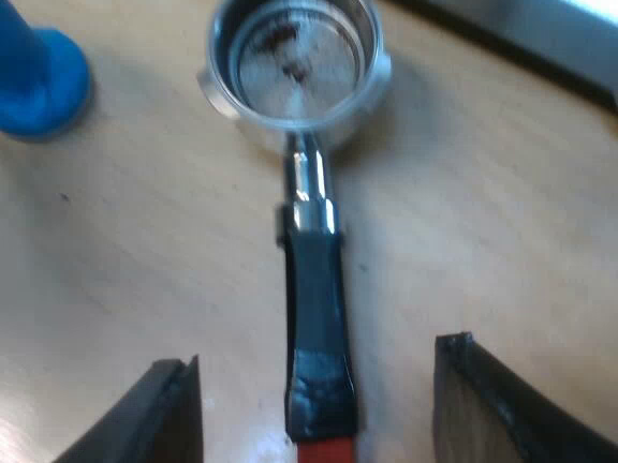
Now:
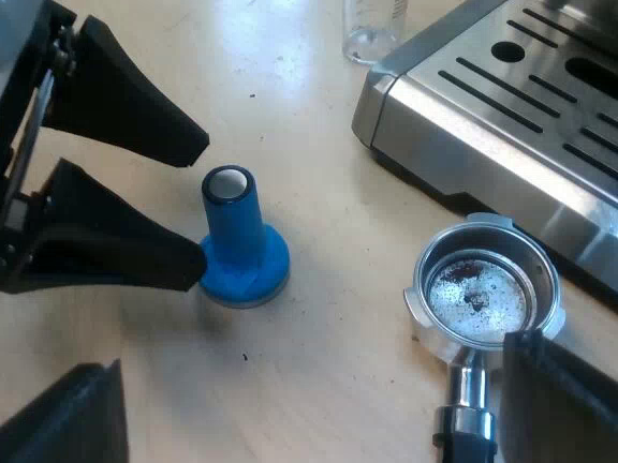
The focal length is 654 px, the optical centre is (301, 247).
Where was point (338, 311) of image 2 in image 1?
[162, 117]
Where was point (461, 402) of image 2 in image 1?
[299, 195]
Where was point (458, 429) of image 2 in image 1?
[298, 226]
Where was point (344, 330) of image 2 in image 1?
[173, 139]
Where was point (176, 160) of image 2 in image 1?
out of view
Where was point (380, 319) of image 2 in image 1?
[212, 116]
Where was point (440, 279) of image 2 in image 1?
[250, 51]
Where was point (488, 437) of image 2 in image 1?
[332, 227]
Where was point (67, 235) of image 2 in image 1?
out of view
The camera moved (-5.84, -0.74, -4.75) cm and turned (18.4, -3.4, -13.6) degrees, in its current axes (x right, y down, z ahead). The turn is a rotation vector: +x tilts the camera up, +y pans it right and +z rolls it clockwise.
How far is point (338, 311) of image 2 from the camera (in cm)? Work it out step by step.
Match in image 1: (162, 117)
Lens distortion: small
With the camera's turn undone = (162, 117) rotated by (-18.4, 3.4, 13.6) degrees = (213, 304)
Parallax in x = 213 - 338 = -125 px
Pixels from centre = 213 - 301 = -88 px
Depth = (focal length · move right - pixels from centre · move ahead) / parallax = (654 · (-5.84) - (-88) · (-4.75)) / (-125) = (-3819.36 - 418) / (-125) = -4237.36 / (-125) = 33.9 cm
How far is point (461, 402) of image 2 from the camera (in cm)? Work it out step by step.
Match in image 1: (299, 195)
Lens distortion: small
With the camera's turn undone = (299, 195) rotated by (-18.4, 3.4, 13.6) degrees = (325, 412)
Parallax in x = 325 - 461 = -136 px
Pixels from centre = 325 - 301 = 24 px
Depth = (focal length · move right - pixels from centre · move ahead) / parallax = (654 · (-5.84) - 24 · (-4.75)) / (-136) = (-3819.36 - (-114)) / (-136) = -3705.36 / (-136) = 27.2 cm
